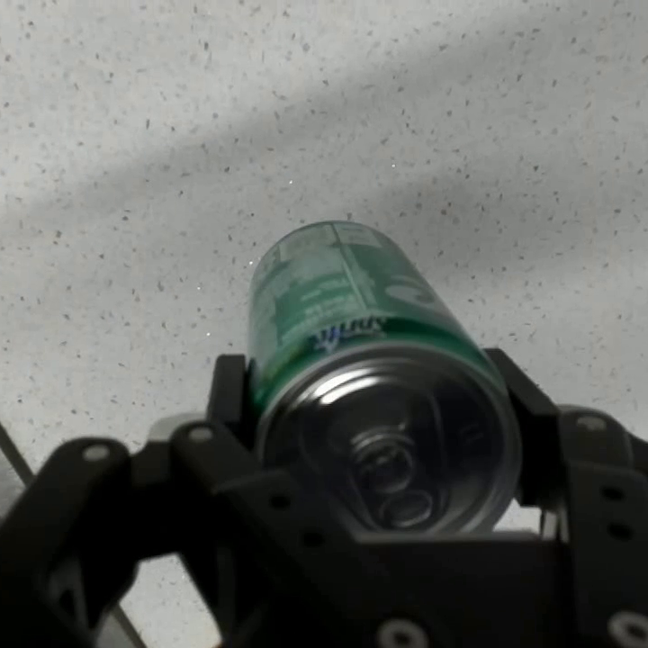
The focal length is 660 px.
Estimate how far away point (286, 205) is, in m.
0.302
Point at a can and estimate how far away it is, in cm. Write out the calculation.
Pixel: (386, 426)
Edges: (249, 380), (497, 374)
Size in pixels = √((497 - 249)² + (380 - 374)²) = 248 px
True size ≈ 5.2 cm
Depth = focal length · true size / size in pixels = 660 · 5.2 / 248 = 13.8 cm
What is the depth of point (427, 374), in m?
0.132
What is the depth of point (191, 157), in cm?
28.9
